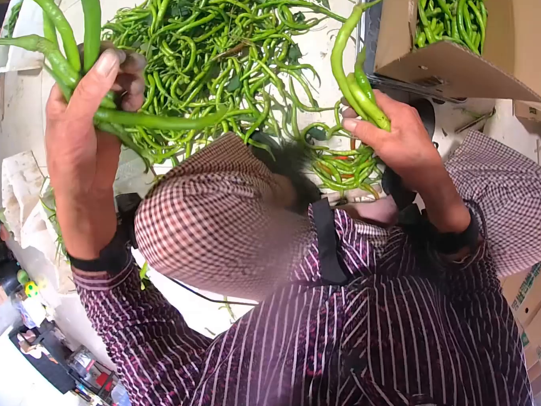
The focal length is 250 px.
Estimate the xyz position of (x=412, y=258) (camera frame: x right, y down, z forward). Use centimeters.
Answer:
(21.6, 8.6, 32.2)

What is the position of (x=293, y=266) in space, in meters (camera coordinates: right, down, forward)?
(0.034, 0.093, 0.348)

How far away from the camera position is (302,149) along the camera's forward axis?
24.43 inches

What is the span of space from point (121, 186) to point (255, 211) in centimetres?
51.6

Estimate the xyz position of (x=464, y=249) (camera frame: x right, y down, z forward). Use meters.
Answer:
(0.237, 0.059, 0.225)

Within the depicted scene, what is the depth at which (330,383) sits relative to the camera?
16.1 cm

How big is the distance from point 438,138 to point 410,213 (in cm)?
42.3

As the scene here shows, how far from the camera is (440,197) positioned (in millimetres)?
205

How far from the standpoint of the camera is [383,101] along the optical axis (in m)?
0.23

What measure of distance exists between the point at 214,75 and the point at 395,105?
524 millimetres

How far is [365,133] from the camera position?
238mm

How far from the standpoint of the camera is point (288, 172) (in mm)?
644

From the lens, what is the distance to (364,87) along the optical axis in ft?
0.75

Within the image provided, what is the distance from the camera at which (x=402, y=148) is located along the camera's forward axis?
211 millimetres

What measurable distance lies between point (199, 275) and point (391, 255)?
0.27 meters

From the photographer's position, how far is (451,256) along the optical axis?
24.0 cm

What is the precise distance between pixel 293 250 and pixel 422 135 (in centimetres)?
24.3
